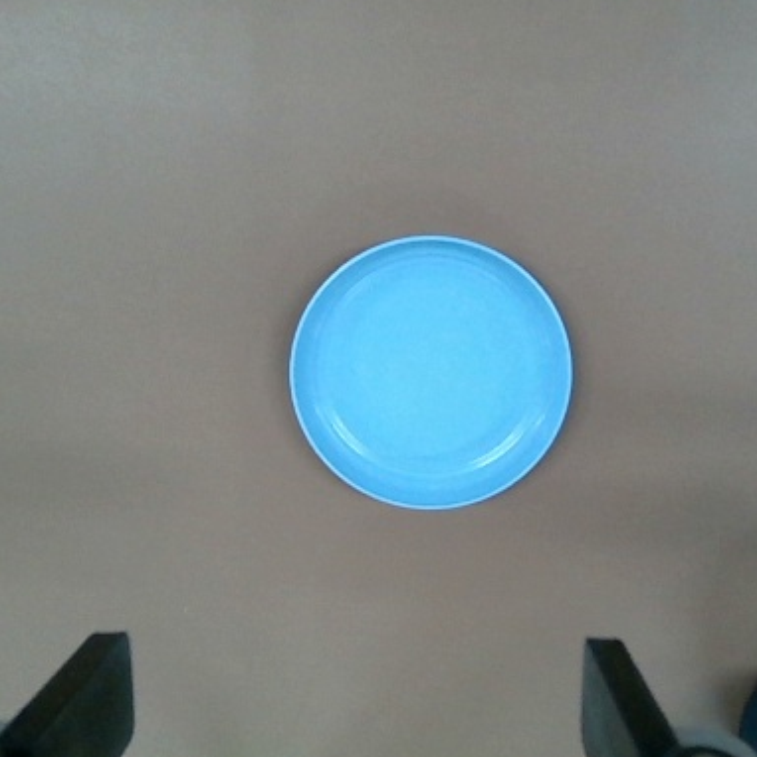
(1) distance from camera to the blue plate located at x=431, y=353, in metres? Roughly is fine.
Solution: The camera is 0.56 m from the blue plate located at x=431, y=353.
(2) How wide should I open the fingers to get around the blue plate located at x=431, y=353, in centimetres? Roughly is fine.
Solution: Roughly 20 cm.
